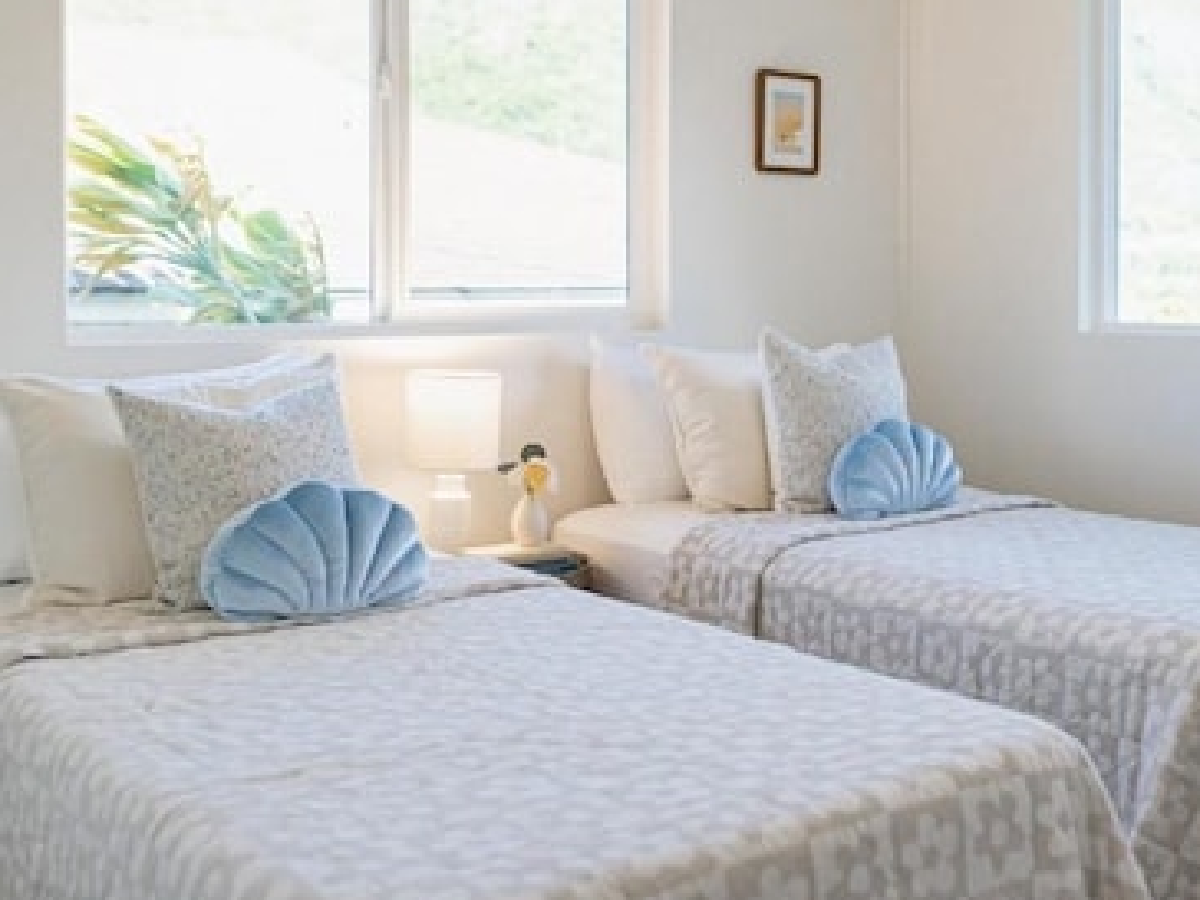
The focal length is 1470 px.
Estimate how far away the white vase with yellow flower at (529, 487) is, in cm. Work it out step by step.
Edges: (522, 446), (542, 548)
True span ≈ 25.2 cm
Span in the image = sqrt((542 - 522)^2 + (548 - 446)^2) = 104 px
Depth = focal length * true span / span in the image = 1470 * 25.2 / 104 = 356.2 cm
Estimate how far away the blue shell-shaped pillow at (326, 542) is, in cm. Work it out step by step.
Edges: (202, 557), (428, 555)
True span ≈ 38.4 cm
Span in the image = sqrt((428 - 202)^2 + (557 - 555)^2) = 226 px
Depth = focal length * true span / span in the image = 1470 * 38.4 / 226 = 249.8 cm
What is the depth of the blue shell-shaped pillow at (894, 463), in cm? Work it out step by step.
Edges: (828, 477), (962, 477)
True span ≈ 31.7 cm
Span in the image = 962 - 828 = 134 px
Depth = focal length * true span / span in the image = 1470 * 31.7 / 134 = 347.8 cm
